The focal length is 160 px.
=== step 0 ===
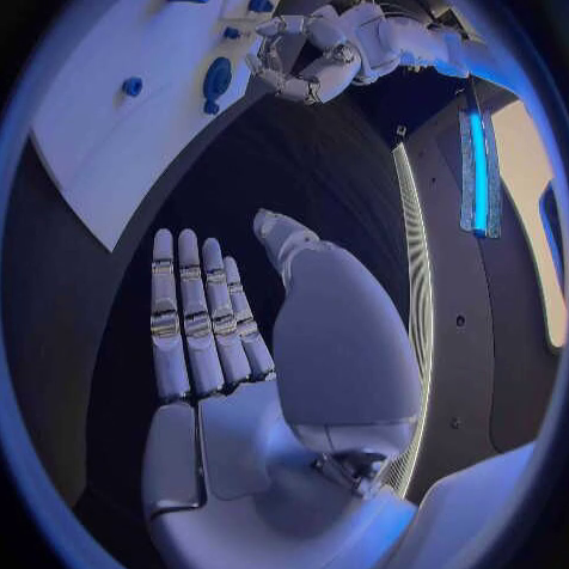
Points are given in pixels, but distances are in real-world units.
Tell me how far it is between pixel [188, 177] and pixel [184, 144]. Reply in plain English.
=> Roughly 73mm.
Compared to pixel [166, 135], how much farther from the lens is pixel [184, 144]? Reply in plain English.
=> Depth difference is 51mm.
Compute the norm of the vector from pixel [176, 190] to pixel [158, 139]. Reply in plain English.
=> Close to 123mm.
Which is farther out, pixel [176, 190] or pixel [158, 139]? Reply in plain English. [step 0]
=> Pixel [176, 190] is more distant.
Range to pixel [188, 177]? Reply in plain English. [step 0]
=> Maybe 262mm.
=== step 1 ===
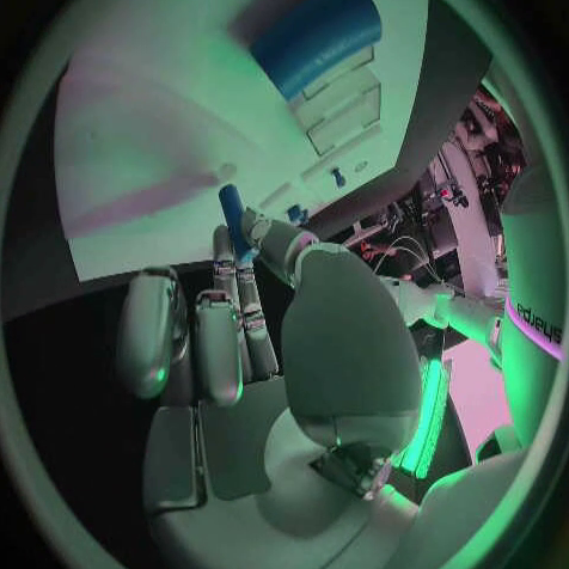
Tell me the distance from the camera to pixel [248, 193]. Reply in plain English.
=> Looks like 178mm.
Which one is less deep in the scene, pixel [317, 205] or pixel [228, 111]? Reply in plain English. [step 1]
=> Going with pixel [228, 111].
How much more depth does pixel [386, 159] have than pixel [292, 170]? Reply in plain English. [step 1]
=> 48mm more distance.
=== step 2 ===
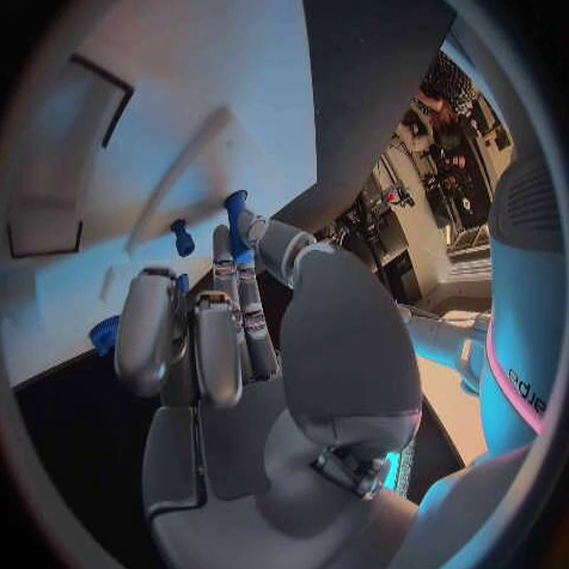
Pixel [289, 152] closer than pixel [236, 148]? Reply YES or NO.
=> NO
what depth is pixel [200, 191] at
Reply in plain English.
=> 94mm or so.
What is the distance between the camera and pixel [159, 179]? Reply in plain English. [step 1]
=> It's about 92mm away.
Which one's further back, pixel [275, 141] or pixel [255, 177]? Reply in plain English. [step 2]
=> The farther one is pixel [255, 177].
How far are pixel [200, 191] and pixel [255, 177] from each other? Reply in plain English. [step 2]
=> The distance is about 50mm.
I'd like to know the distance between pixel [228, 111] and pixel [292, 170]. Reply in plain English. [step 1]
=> Estimated: 104mm.
